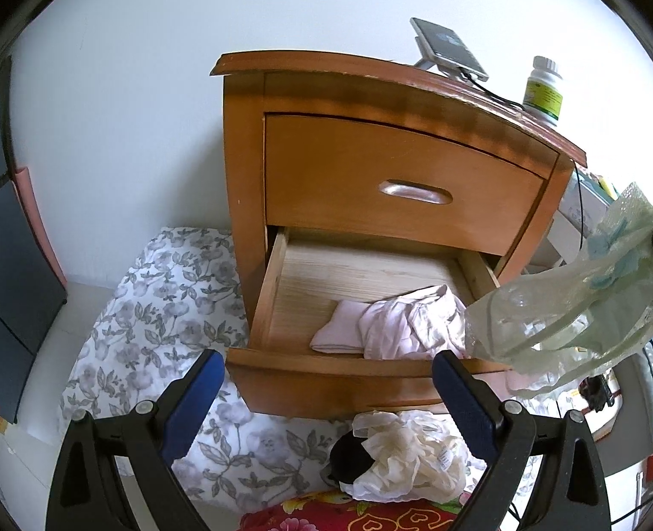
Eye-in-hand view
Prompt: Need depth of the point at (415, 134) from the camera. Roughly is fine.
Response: 25 centimetres

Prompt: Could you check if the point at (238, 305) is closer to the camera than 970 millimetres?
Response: yes

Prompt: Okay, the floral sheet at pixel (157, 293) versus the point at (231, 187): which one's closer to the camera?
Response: the point at (231, 187)

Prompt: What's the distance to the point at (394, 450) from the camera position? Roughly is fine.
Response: 21 centimetres

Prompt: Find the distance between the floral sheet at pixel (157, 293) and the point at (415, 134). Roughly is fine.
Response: 65 centimetres

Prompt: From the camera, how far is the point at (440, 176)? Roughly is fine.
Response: 29 centimetres

